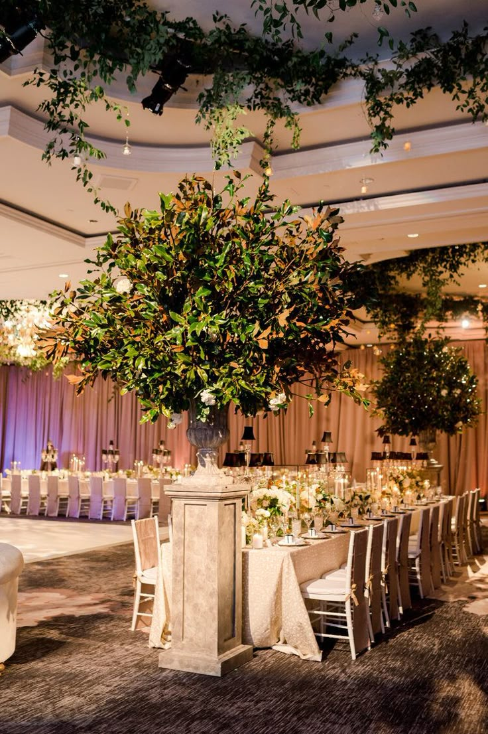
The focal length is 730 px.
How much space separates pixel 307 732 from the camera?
138 inches

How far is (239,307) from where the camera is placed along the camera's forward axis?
424cm

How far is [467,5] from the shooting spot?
5.12m

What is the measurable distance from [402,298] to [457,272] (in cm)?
231

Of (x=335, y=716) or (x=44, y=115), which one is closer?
(x=335, y=716)

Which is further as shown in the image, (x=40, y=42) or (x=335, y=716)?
(x=40, y=42)

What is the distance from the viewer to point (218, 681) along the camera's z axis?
4211 mm

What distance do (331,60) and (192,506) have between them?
11.7ft

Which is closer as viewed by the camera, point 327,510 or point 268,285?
point 268,285

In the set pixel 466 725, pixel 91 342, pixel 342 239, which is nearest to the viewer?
pixel 466 725

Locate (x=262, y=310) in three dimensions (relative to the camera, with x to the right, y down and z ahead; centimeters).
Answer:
(11, -33, 421)

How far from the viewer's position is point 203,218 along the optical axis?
4180mm

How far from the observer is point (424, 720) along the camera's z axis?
3686mm

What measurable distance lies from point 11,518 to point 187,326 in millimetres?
10531

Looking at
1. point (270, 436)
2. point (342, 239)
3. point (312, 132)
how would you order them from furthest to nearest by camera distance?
point (270, 436) > point (342, 239) > point (312, 132)

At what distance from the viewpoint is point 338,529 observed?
20.9 feet

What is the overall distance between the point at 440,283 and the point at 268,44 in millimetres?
5061

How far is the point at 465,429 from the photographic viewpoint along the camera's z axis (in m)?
14.5

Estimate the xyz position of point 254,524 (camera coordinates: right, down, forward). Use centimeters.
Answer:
(8, 118, 546)

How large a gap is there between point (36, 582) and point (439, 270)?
6.66 m

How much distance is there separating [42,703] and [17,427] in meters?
18.1

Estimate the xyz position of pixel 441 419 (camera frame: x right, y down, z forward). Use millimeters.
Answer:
(2744, 733, 10094)

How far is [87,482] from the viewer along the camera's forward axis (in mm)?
13516
